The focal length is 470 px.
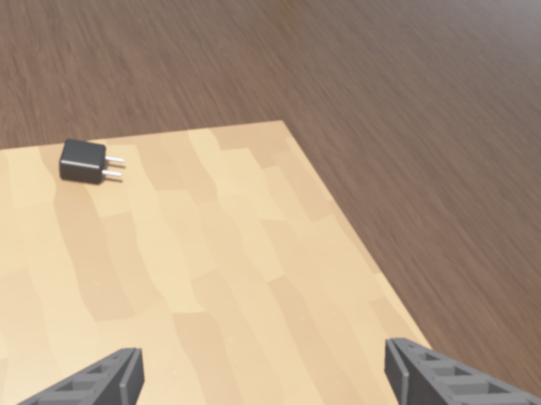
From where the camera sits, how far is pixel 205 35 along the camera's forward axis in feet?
6.289

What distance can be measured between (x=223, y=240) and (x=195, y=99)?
1.258m

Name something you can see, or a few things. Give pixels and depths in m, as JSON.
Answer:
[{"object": "plug", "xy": [84, 162], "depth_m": 0.442}]

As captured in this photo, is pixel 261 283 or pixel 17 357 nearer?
pixel 17 357

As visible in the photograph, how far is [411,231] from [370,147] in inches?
15.20

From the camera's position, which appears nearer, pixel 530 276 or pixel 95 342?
pixel 95 342

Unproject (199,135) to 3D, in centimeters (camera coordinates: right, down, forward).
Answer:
(-8.2, -7.8, 55.0)

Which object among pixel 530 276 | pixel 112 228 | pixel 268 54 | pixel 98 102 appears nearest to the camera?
pixel 112 228

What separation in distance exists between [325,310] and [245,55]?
1626 mm

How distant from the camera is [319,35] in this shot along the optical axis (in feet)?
7.243

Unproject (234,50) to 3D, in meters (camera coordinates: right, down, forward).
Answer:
(-0.145, -0.614, 1.911)

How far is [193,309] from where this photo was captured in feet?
1.349

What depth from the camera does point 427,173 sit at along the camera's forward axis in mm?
1784

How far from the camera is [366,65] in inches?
85.07

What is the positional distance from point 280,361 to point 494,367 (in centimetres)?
114.2

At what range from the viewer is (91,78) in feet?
5.087

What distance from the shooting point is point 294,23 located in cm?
220.5

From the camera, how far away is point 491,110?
7.387ft
